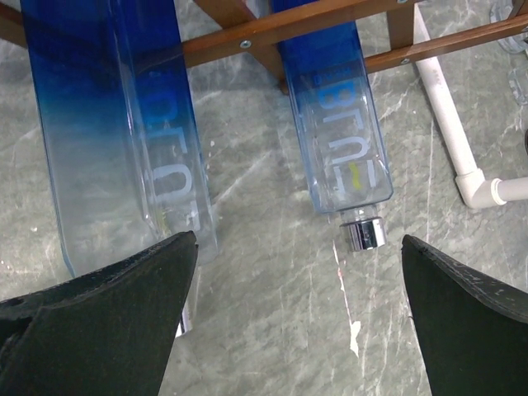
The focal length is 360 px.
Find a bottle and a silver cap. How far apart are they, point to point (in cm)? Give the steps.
Bottle: at (341, 143), depth ~ 31.2 cm
Silver cap: at (365, 233), depth ~ 26.7 cm
Difference in the image plane ~ 7.5 cm
Depth difference = 31.2 - 26.7 = 4.5 cm
Straight-line distance = sqrt(difference in the image plane**2 + depth difference**2) = sqrt(7.5**2 + 4.5**2) = 8.7 cm
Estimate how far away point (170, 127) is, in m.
0.195
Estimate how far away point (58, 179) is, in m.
0.179
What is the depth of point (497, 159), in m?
0.527
